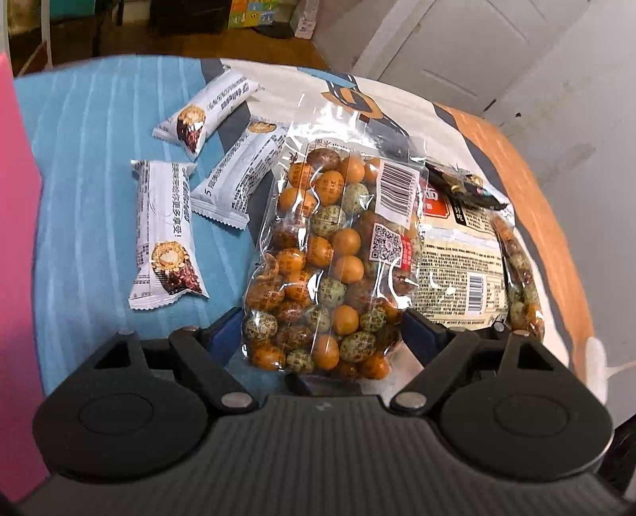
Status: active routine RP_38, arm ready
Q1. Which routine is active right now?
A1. RP_38

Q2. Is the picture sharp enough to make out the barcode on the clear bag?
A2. Yes, the barcode's dark lines are easy to make out, though its finer print is hard to read.

Q3. What is the distance between the beige printed pack near (457, 258) and pixel (260, 199), measured point to point? [inches] Leave out the unit.
A3. 5.8

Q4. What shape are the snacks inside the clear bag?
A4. Round, like little balls

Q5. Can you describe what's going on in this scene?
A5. A dark two-fingered gripper is reaching toward a clear bag of round orange, brown and greenish snacks on a colourful fabric surface. Three small white wrapped bars lie to the left, and more snack packaging sits to the right. A pale wall and part of a wooden-looking floor show in the background.

